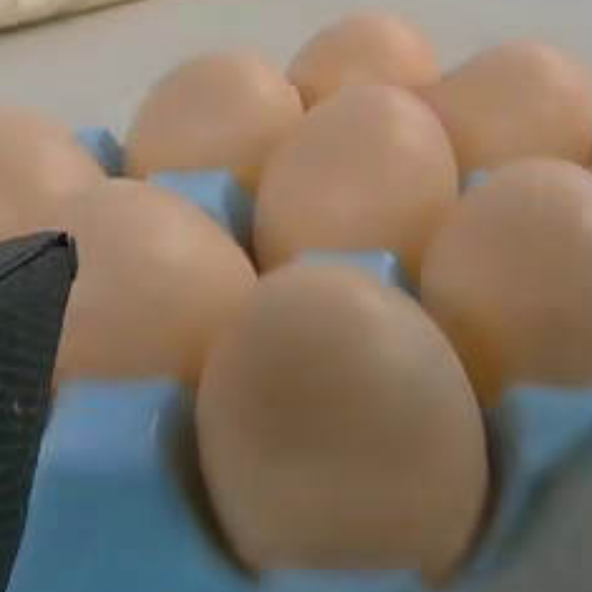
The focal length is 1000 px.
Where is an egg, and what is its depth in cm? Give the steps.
Pixel: (341, 419)
Opposite edges: (335, 567), (352, 271)
Apparent span = sqrt((352 - 335)**2 + (567 - 271)**2) = 296 px
Real span ~ 4.2 cm
Distance = focal length * real span / apparent span = 1000 * 4.2 / 296 = 14.2 cm
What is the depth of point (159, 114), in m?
0.22
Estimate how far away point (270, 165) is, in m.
0.20
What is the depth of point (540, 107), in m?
0.21
